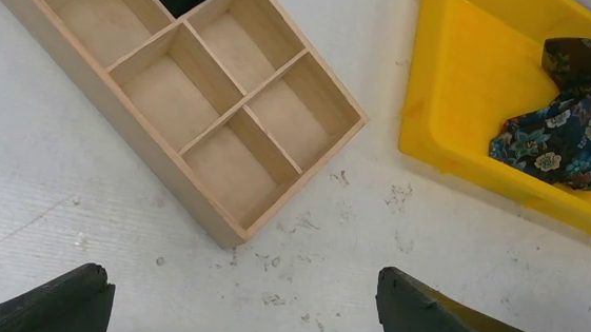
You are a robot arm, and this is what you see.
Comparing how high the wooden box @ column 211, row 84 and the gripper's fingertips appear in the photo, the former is higher.
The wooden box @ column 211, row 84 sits 0.255 m from the gripper's fingertips.
